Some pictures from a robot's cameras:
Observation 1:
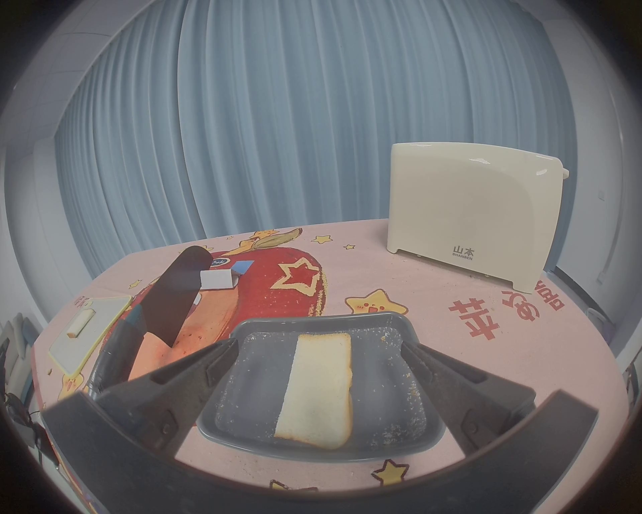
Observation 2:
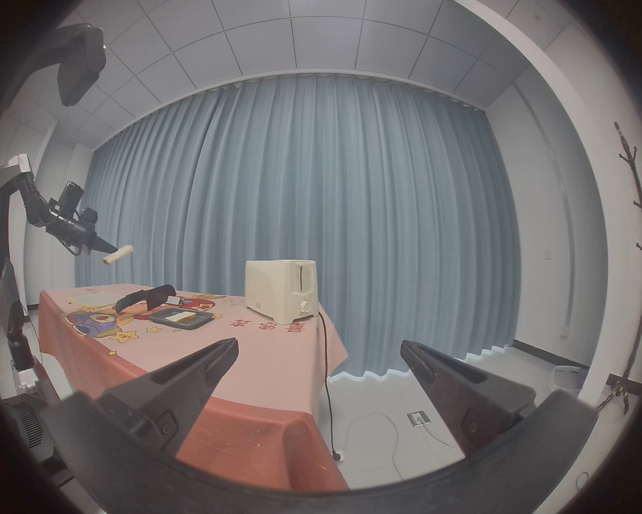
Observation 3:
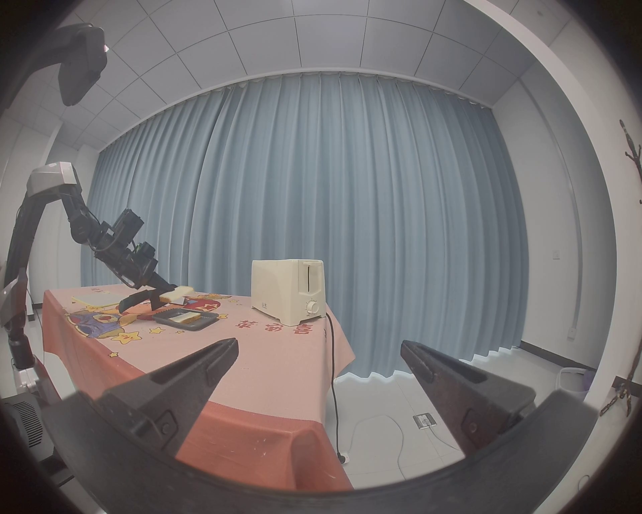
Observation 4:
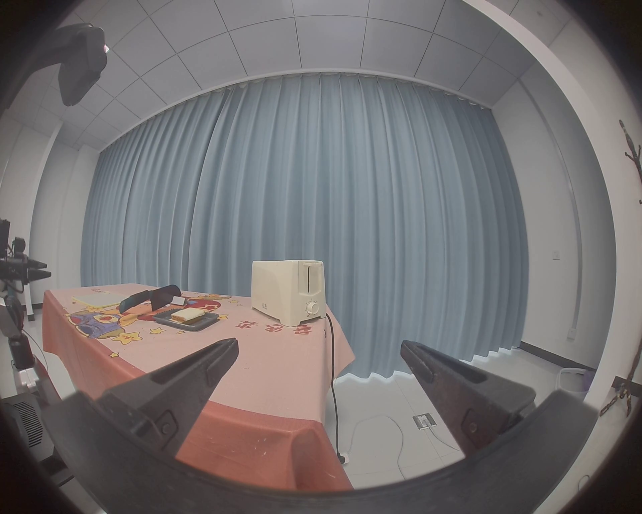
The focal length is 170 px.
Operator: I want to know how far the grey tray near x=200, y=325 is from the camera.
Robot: 33.2 cm or so.
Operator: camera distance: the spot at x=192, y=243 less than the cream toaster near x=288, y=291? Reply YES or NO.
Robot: NO.
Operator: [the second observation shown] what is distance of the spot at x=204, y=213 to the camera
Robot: It's 129.4 cm away.
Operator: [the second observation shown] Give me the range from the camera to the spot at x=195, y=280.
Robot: About 123.9 cm from the camera.
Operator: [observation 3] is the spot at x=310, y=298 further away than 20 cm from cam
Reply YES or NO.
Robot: YES.
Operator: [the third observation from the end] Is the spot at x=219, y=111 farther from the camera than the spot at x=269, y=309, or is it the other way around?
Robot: The spot at x=219, y=111 sits farther back.
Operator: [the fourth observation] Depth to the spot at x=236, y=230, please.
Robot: Roughly 123.7 cm from the viewpoint.
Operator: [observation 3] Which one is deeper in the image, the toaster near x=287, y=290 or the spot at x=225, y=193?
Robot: My answer is the spot at x=225, y=193.
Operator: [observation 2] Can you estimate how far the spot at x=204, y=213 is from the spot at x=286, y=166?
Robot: Straight line: 80.0 cm.
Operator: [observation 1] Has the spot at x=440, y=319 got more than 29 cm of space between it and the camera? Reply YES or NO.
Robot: NO.
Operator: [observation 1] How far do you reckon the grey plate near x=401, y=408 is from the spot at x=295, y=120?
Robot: Roughly 98.2 cm in a straight line.
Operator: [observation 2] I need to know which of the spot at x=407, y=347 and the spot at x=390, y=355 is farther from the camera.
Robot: The spot at x=390, y=355 is deeper.
